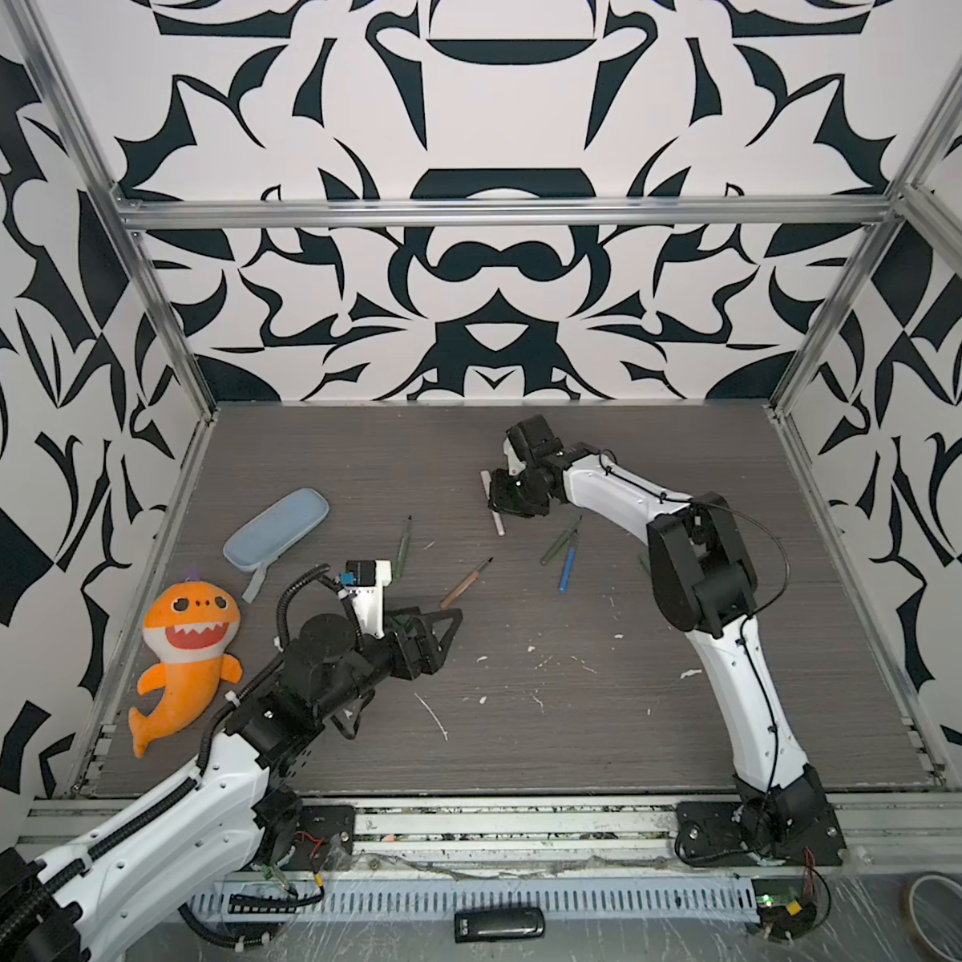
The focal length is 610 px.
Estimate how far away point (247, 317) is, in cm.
113.0
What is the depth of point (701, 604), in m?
0.626
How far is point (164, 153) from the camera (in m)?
0.906
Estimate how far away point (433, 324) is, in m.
1.152
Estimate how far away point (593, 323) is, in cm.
114.0
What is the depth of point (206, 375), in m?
1.243
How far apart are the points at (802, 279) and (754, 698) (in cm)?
77.9
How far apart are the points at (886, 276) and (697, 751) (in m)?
0.831
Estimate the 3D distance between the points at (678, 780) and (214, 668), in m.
0.645
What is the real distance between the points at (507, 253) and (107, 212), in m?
0.639
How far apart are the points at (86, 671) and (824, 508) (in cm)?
128.2
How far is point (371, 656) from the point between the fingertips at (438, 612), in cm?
12.7
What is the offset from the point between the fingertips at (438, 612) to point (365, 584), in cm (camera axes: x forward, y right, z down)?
-8.6, -8.1, -5.4
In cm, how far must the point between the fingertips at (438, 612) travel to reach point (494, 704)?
17.9
